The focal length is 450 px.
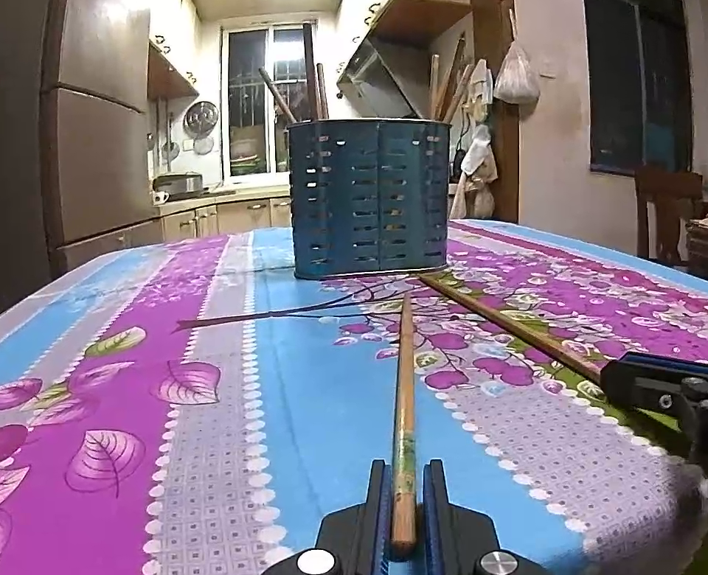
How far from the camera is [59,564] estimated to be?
0.092 metres

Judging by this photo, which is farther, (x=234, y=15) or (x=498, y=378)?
(x=234, y=15)

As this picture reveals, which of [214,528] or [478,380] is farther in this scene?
[478,380]

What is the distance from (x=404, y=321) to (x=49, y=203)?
2.922 ft

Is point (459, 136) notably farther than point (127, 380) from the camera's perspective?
Yes

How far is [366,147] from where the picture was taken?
1.241ft

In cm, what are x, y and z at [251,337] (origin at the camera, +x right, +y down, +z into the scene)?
(-6.1, 2.9, 26.4)

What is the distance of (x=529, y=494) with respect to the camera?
0.385 ft

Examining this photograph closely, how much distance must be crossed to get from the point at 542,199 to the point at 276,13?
2895 mm

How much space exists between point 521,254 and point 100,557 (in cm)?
49.1

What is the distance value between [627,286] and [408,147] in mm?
234

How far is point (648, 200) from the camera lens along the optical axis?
1.727 metres

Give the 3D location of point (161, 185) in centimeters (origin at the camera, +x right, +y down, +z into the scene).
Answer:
(-133.6, -73.6, 290.4)

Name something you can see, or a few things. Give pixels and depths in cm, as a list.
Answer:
- blue perforated utensil holder (369, 199): 39.1 cm
- fridge (96, 105): 92.7 cm

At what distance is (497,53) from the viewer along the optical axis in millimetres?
1571

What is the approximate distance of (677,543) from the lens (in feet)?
0.316

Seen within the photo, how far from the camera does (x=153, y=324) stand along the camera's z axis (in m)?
0.302

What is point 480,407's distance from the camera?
0.172 m
